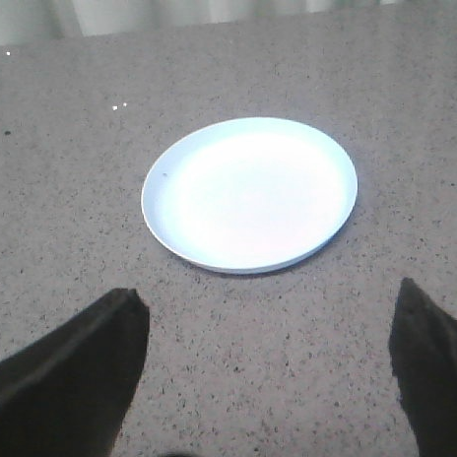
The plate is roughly 0.182 m across.
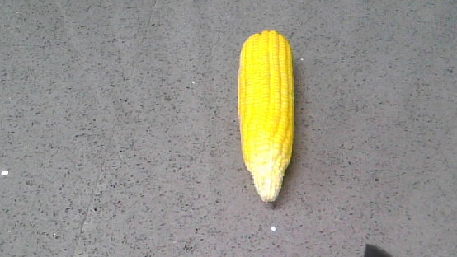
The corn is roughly 0.045 m across.
